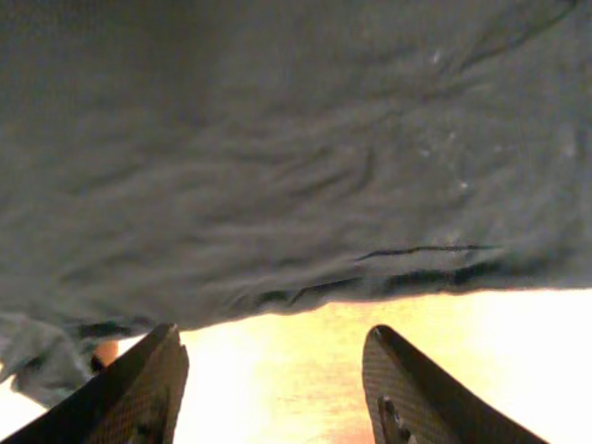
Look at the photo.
range offset the point at (248, 353) behind the point at (201, 120) (cm): 5.9
viewer distance to the point at (210, 221) (cm): 25.5
the point at (90, 421) camera distance (cm): 5.3
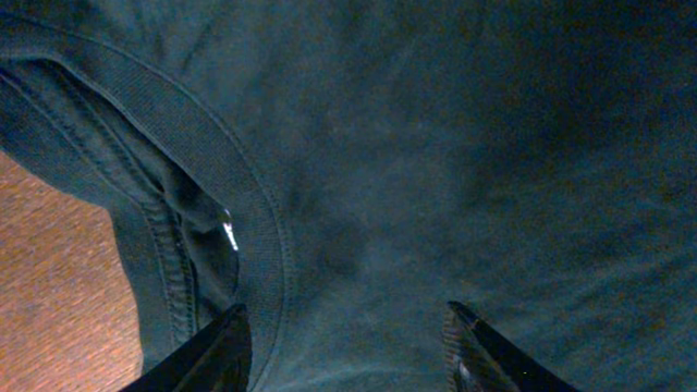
viewer distance to the point at (579, 281) (cm): 12.6
the point at (598, 228) camera distance (cm): 12.1
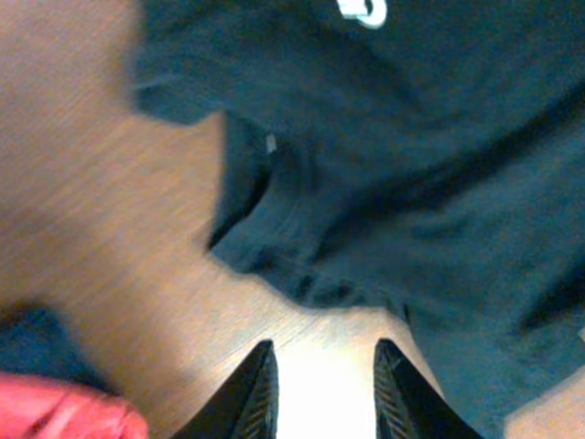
viewer distance to the point at (121, 22) (cm): 23.2
the point at (98, 56) camera distance (cm): 24.0
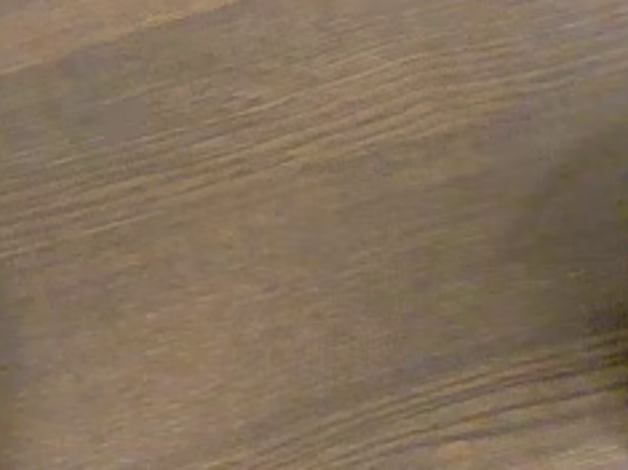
viewer distance to the point at (172, 212) (cm): 46.5
the point at (265, 169) camera distance (cm): 47.2
